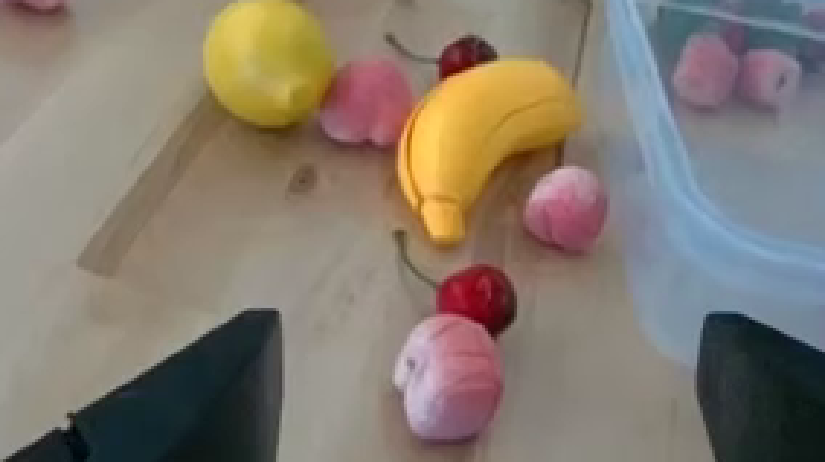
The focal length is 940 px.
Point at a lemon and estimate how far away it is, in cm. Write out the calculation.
Position in the image: (268, 62)
Opposite edges: (204, 61), (332, 61)
Apparent size = 332 - 204 = 128 px
Physical size: about 5.3 cm
Distance = focal length * physical size / apparent size = 940 * 5.3 / 128 = 38.9 cm
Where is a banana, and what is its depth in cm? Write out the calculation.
Position in the image: (501, 108)
Opposite edges: (431, 91), (500, 162)
Apparent size = sqrt((500 - 431)^2 + (162 - 91)^2) = 99 px
Physical size: about 4.1 cm
Distance = focal length * physical size / apparent size = 940 * 4.1 / 99 = 38.9 cm
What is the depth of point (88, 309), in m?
0.310
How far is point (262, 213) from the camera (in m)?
0.361
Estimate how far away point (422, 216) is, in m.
0.369
